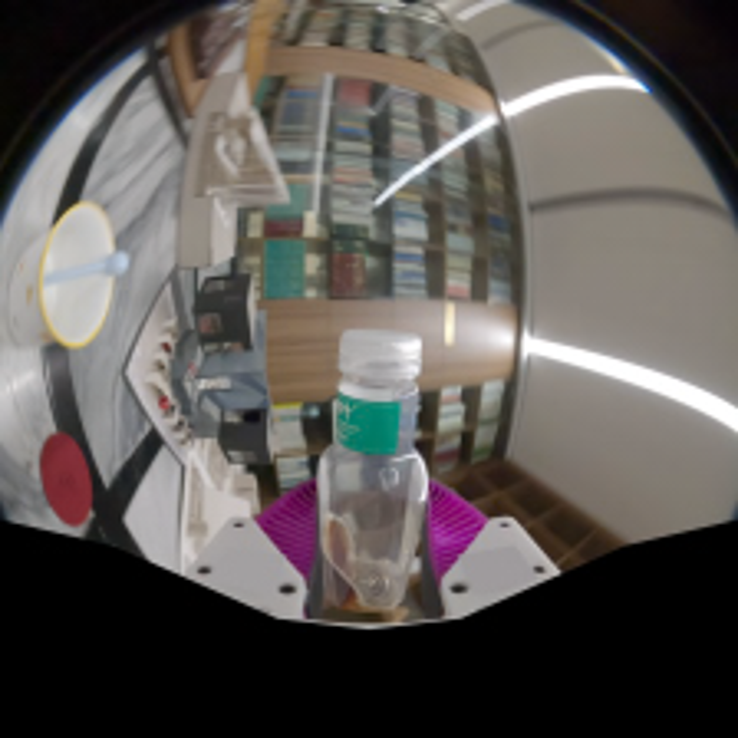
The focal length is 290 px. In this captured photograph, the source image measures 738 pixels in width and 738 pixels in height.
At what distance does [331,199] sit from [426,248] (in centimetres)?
87.5

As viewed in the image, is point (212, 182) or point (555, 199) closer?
point (212, 182)

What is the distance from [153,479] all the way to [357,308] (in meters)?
1.91

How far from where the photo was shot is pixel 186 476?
46.6 cm

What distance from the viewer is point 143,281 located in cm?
33.5

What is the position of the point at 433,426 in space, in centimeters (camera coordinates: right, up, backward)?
(60.2, -55.3, -264.7)

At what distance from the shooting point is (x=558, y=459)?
2.35 meters

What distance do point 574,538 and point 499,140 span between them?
13.639 ft

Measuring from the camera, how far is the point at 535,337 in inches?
105.18

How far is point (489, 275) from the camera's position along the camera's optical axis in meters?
2.47

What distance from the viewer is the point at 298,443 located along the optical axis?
2241 millimetres

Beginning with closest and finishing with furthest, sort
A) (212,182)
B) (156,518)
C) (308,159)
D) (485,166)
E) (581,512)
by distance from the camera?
(156,518) < (212,182) < (308,159) < (581,512) < (485,166)

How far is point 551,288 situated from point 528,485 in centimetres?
205.7

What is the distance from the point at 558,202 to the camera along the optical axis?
200.8cm

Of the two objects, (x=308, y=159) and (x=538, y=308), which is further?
(x=538, y=308)

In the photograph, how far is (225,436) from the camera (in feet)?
1.50

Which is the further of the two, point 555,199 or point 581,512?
point 555,199

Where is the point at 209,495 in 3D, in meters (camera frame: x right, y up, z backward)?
(-0.384, -0.306, -0.561)

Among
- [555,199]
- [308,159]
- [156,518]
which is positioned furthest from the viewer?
[555,199]

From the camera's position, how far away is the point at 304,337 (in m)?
2.03

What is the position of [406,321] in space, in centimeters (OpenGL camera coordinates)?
(29.8, 37.4, -227.0)

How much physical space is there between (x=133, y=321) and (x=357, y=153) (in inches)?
88.26

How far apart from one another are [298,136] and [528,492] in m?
3.94
